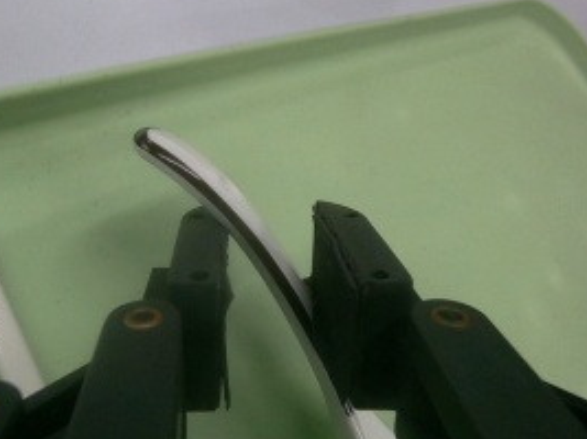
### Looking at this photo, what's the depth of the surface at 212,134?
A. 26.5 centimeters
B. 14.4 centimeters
B. 14.4 centimeters

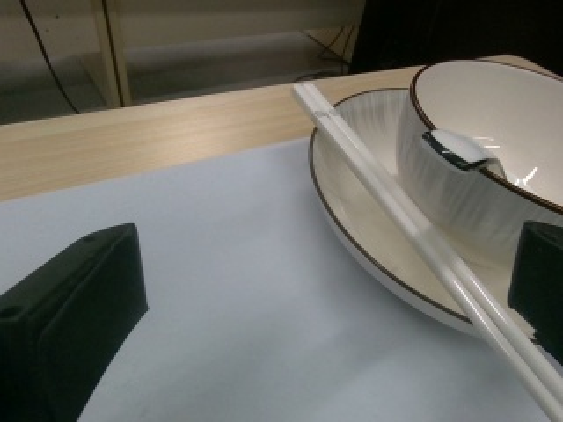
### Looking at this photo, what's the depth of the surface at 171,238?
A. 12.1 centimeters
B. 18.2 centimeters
B. 18.2 centimeters

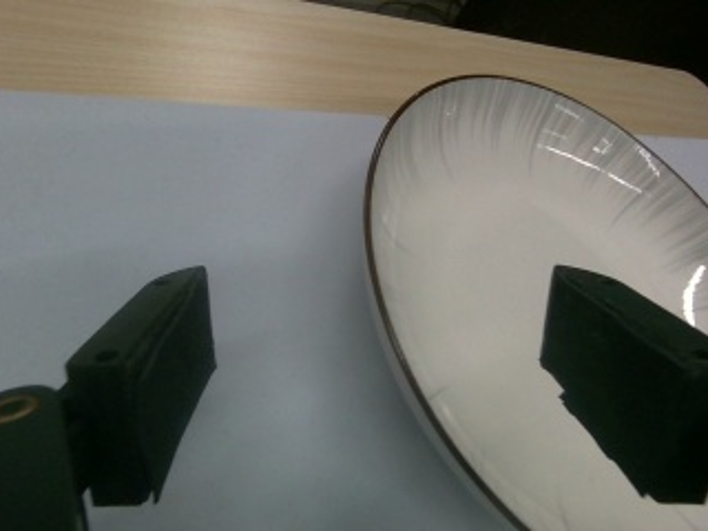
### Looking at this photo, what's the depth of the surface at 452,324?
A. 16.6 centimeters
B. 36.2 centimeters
A. 16.6 centimeters

